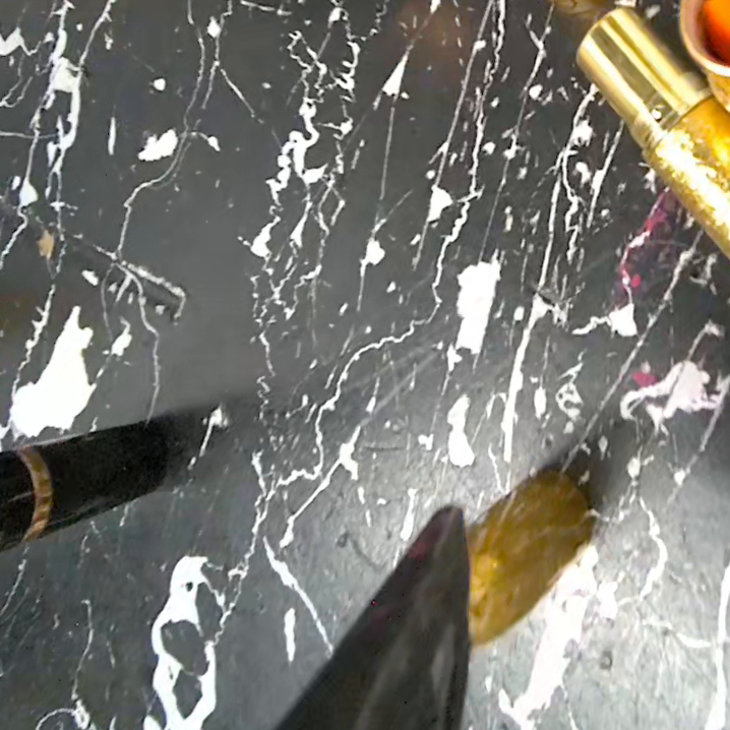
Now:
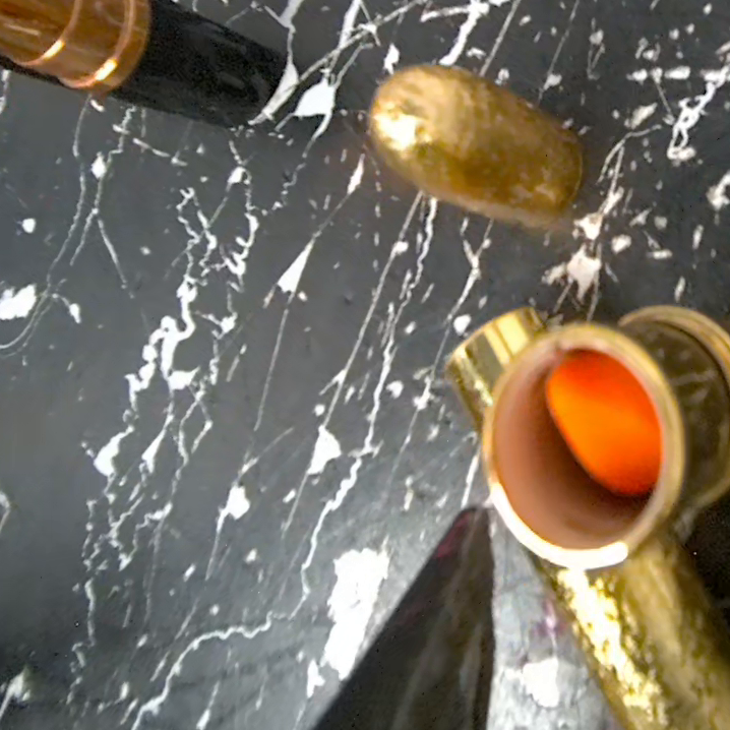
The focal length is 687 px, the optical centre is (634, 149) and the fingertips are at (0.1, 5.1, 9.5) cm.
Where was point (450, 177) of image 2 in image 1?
out of view
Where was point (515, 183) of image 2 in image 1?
out of view
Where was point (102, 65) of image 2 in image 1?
out of view
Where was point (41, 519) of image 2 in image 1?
[213, 299]
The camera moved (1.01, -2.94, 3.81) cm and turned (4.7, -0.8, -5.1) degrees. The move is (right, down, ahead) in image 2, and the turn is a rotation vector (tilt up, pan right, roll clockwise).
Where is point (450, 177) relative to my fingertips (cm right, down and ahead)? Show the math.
Same point in image 1: out of view, so can't triangulate
Estimated depth ≈ 9.2 cm
Right of the camera = (x - centre x) · depth / focal length = (450 - 634) · 9.2 / 687 = -2.5 cm
Down from the camera = (y - centre y) · depth / focal length = (177 - 149) · 9.2 / 687 = 0.4 cm
Offset = (right, down, depth) - fingertips = (-2.5, 0.4, 9.2) - (0.1, 5.1, 9.5) = (-2.6, -4.7, -0.3) cm
Is that point where the fingertips would close? no
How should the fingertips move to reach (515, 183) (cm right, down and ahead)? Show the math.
Same point in image 1: out of view, so can't triangulate
Estimated depth ≈ 10.1 cm
Right of the camera = (x - centre x) · depth / focal length = (515 - 634) · 10.1 / 687 = -1.7 cm
Down from the camera = (y - centre y) · depth / focal length = (183 - 149) · 10.1 / 687 = 0.5 cm
Offset = (right, down, depth) - fingertips = (-1.7, 0.5, 10.1) - (0.1, 5.1, 9.5) = (-1.8, -4.6, 0.6) cm
Is that point where the fingertips would close? no
